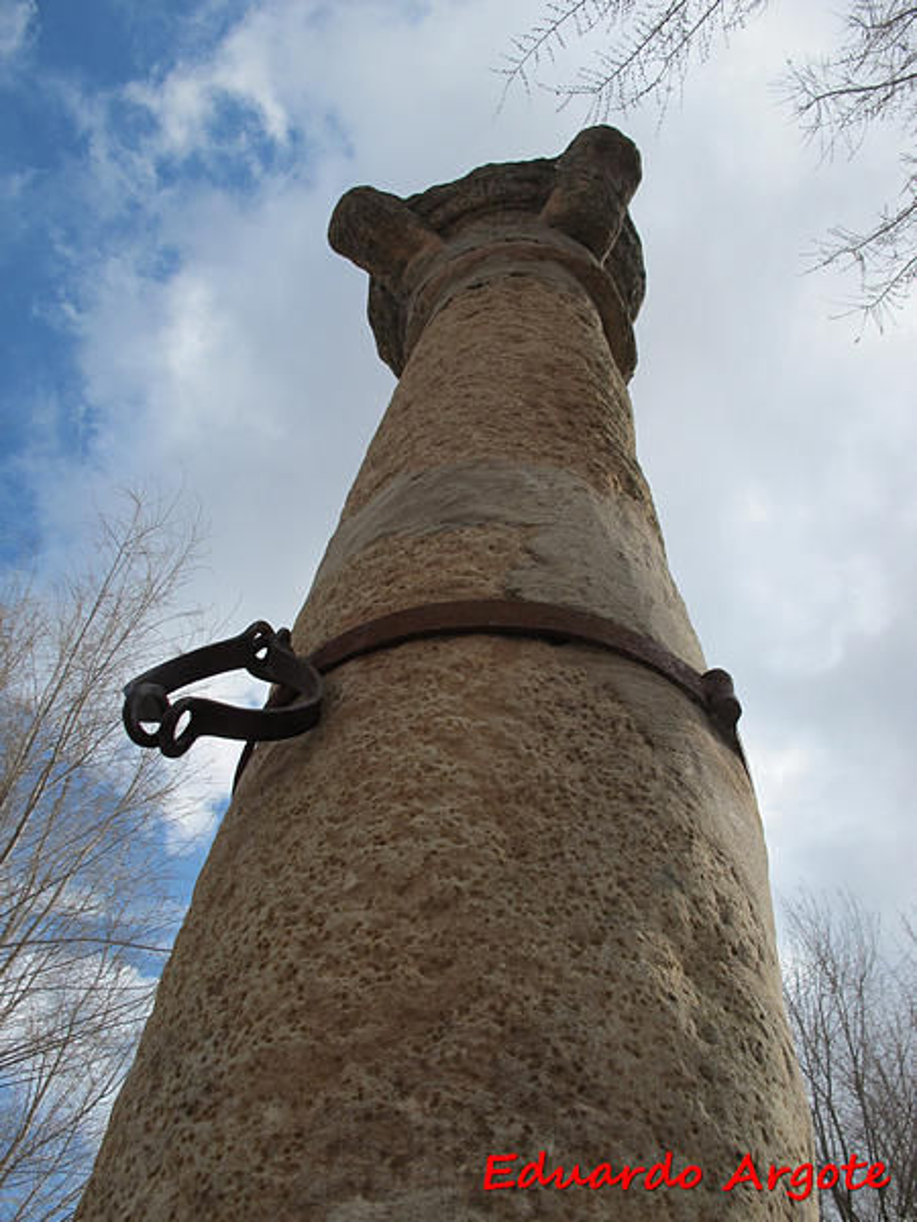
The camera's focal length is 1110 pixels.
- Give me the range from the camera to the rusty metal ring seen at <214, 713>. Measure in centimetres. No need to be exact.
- 82 cm
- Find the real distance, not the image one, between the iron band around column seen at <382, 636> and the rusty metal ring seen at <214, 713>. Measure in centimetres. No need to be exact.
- 15 cm
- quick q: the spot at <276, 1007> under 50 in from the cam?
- yes
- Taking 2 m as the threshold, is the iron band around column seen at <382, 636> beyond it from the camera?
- no
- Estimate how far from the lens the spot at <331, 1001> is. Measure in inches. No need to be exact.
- 26 in
